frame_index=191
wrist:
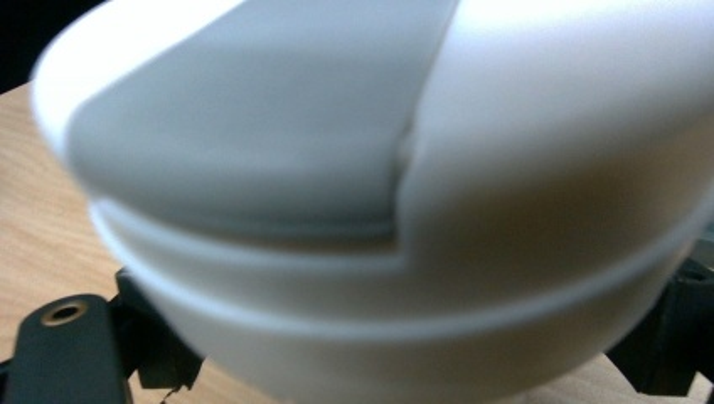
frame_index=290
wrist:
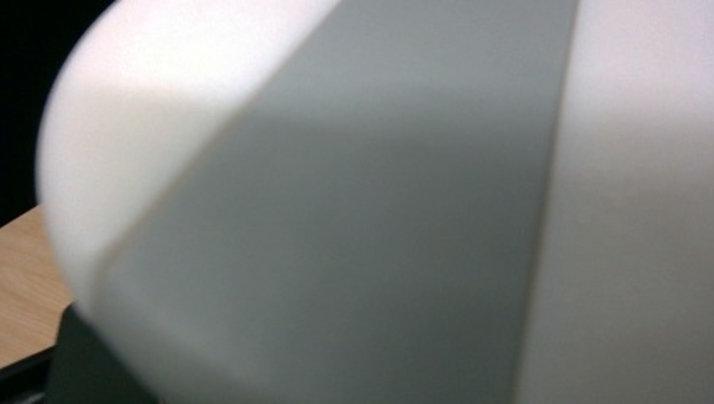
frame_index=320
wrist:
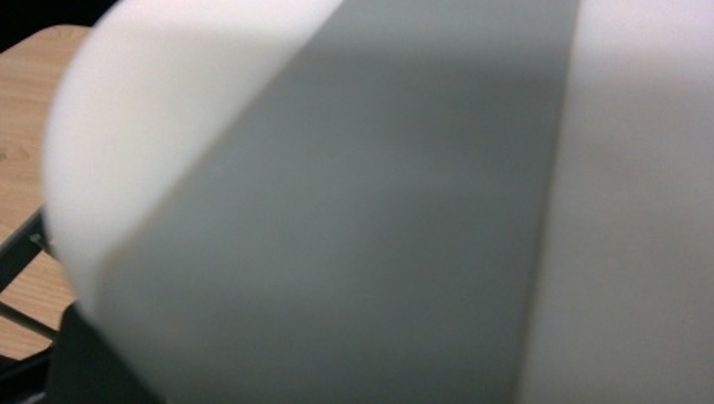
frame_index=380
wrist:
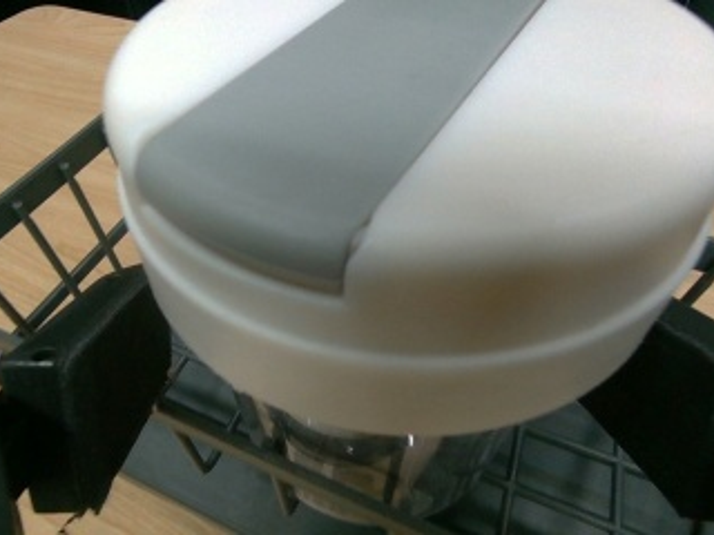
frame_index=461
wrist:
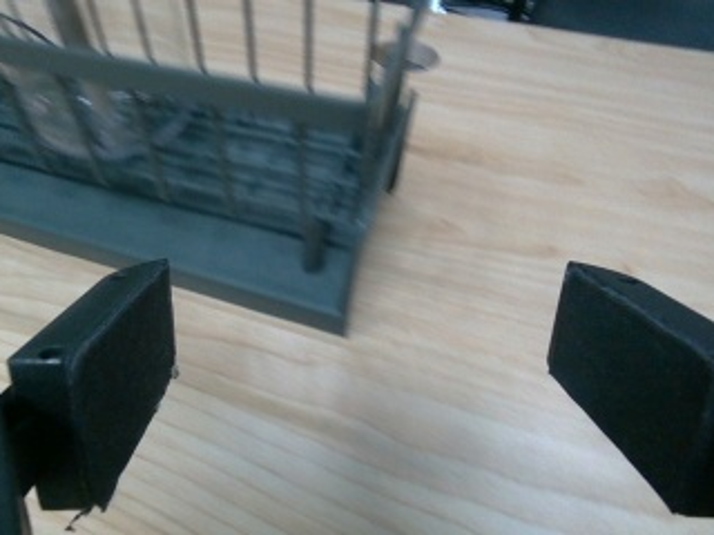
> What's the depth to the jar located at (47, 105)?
around 16.7cm
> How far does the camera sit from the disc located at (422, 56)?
around 35.5cm
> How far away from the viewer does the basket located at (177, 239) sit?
around 20.1cm
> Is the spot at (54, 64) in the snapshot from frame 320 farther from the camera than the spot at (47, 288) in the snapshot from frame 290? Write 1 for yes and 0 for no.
1
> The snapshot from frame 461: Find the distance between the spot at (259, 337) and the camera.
around 19.3cm
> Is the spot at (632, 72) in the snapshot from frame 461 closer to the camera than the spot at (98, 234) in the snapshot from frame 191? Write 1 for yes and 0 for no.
0
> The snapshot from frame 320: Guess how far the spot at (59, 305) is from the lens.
around 20.6cm
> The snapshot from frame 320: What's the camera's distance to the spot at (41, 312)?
around 20.3cm
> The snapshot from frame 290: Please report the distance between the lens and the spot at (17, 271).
around 33.7cm
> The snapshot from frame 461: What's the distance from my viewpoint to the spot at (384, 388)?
around 18.4cm
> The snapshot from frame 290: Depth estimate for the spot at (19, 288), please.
around 32.0cm
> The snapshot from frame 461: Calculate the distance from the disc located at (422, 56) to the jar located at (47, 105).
around 26.4cm
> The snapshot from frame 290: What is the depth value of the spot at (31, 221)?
around 39.9cm
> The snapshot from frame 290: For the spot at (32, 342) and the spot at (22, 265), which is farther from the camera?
the spot at (22, 265)
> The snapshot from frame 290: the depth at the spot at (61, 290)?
around 31.6cm
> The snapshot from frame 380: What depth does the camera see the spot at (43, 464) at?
around 6.1cm
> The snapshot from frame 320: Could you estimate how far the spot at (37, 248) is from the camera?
around 11.5cm
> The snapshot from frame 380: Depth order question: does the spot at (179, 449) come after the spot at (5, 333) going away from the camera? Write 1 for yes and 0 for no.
1
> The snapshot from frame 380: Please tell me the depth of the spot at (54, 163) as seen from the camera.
around 14.0cm
